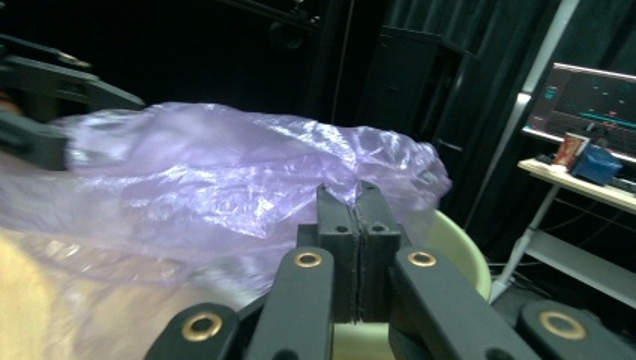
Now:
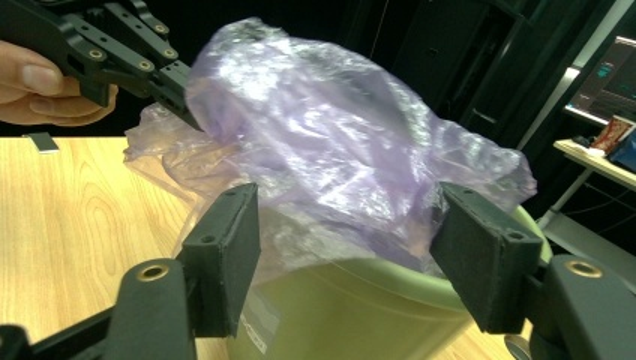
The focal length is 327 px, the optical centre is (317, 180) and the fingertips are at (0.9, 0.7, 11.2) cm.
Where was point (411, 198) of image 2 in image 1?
[295, 236]
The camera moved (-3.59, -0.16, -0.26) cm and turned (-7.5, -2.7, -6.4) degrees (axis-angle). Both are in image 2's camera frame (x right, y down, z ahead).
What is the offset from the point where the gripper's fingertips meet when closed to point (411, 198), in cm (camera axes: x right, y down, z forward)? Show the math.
In image 1: (295, 236)
Lens distortion: small
With the camera's turn undone = (295, 236) rotated by (7.5, 2.7, 6.4) degrees = (307, 191)
Parallax in x = 307 - 411 = -104 px
Pixels from centre = 307 - 317 = -10 px
Depth = (focal length · move right - pixels from centre · move ahead) / parallax = (327 · (-3.59) - (-10) · (-0.26)) / (-104) = (-1173.93 - 2.6) / (-104) = -1176.53 / (-104) = 11.3 cm
Right of the camera = (x - centre x) · depth / focal length = (411 - 317) · 11.3 / 327 = 3.2 cm
Down from the camera = (y - centre y) · depth / focal length = (198 - 180) · 11.3 / 327 = 0.6 cm
Offset = (right, down, depth) - fingertips = (3.2, 0.6, 11.3) - (0.9, 0.7, 11.2) = (2.3, -0.1, 0.1) cm
Between the fingers? maybe
